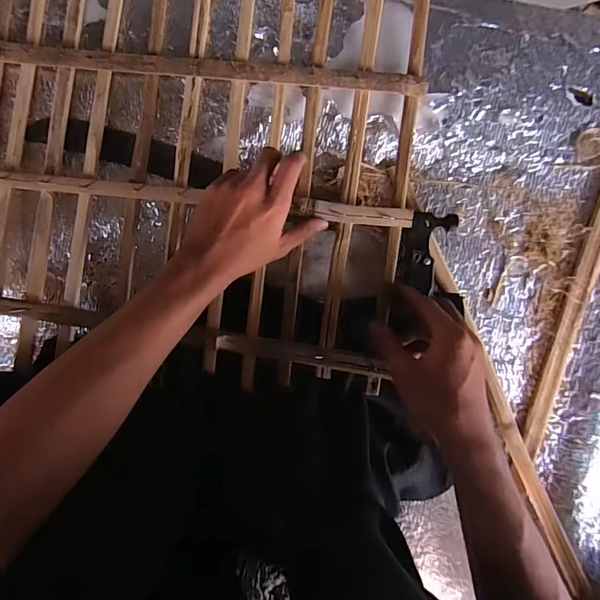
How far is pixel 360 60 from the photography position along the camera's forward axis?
0.437 meters

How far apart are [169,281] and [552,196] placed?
44.4 centimetres

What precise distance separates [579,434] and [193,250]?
483 mm

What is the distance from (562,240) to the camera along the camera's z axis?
0.504 m

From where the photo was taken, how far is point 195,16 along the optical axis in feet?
1.361

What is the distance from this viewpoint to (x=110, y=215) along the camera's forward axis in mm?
450

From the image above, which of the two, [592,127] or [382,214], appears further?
[592,127]

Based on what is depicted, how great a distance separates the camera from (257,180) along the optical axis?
0.361m

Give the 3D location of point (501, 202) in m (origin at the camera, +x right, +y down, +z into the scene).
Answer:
(0.230, -0.118, 0.497)

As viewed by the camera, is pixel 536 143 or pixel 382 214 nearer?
pixel 382 214

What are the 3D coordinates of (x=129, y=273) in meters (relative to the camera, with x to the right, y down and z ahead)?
(-0.192, -0.031, 0.434)

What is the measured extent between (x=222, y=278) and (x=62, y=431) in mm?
170

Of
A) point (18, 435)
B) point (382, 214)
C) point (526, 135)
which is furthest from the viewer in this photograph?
point (526, 135)

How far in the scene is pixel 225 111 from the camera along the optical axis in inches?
17.05

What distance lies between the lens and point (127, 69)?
41.0 cm

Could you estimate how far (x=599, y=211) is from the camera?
0.500 meters

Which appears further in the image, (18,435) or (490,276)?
(490,276)

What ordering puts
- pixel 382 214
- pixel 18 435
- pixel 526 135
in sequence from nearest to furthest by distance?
1. pixel 18 435
2. pixel 382 214
3. pixel 526 135

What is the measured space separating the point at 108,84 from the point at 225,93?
13.7 cm

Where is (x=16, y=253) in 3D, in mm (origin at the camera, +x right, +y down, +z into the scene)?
(-336, -56, 440)

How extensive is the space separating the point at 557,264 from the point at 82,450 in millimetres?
519

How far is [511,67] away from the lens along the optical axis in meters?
0.466

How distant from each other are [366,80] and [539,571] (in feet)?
1.495
